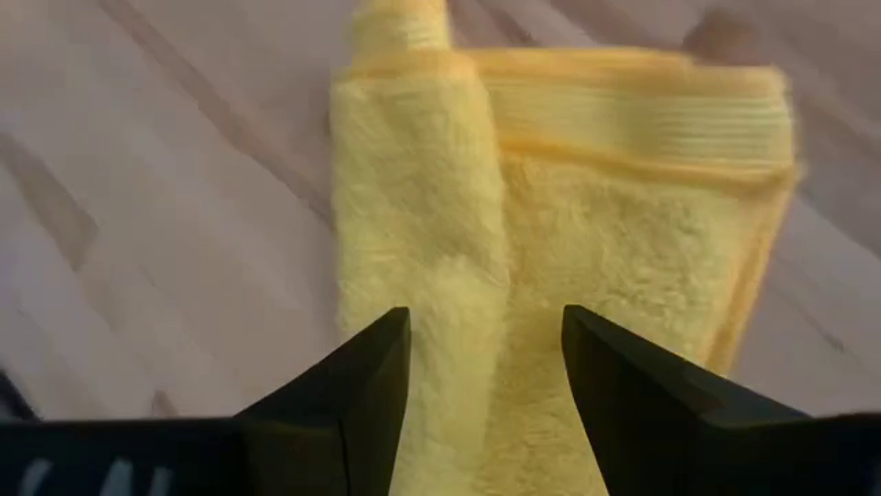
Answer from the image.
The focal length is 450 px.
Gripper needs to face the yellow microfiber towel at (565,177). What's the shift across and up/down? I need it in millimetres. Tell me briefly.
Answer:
Adjust 20 mm right and 32 mm up.
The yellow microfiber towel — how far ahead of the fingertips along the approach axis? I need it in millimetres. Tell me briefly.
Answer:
Looks like 22 mm.
